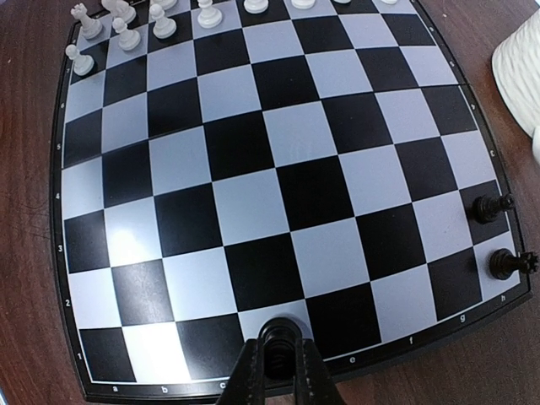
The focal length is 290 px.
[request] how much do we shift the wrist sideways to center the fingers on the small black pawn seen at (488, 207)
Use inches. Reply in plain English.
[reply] 4.4 in right, more or less.
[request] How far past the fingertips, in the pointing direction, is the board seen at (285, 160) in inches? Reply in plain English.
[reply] 2.8 in forward.
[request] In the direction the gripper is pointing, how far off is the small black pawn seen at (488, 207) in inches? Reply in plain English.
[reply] Roughly 1.9 in.
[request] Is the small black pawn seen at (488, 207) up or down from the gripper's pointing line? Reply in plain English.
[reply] For pointing at the small black pawn seen at (488, 207), the required vertical shift in the tool frame is up.
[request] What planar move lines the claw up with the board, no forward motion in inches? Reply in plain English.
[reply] Move 0.1 in right and 1.9 in up to align with the board.
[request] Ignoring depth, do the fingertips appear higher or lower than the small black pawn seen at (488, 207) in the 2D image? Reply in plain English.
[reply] The fingertips are lower in the 2D image.
